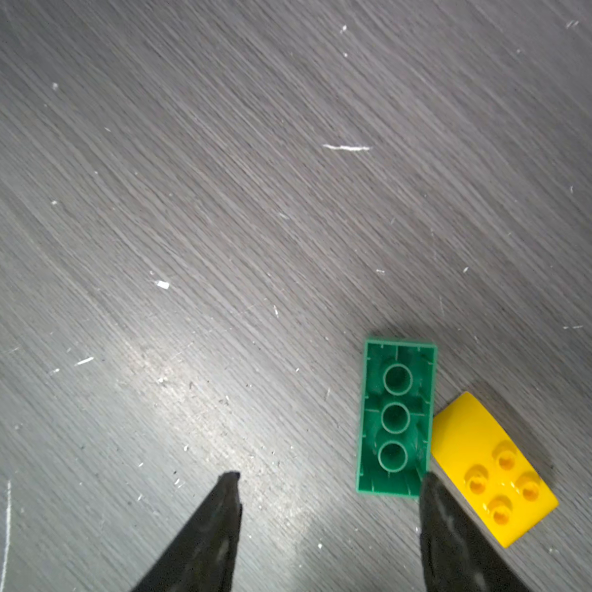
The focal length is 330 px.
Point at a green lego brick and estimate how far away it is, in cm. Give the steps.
Position in the image: (399, 364)
Edges: (360, 415), (431, 420)
Size in the image = √((431 − 360)² + (420 − 415)²) = 71 px
Actual size ≈ 3.1 cm
Depth = focal length × actual size ÷ size in the image = 330 × 3.1 ÷ 71 = 14.4 cm
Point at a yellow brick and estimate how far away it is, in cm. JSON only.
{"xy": [475, 451], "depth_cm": 14.8}
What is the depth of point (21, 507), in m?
0.177
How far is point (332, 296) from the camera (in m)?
0.169
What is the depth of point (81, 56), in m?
0.175
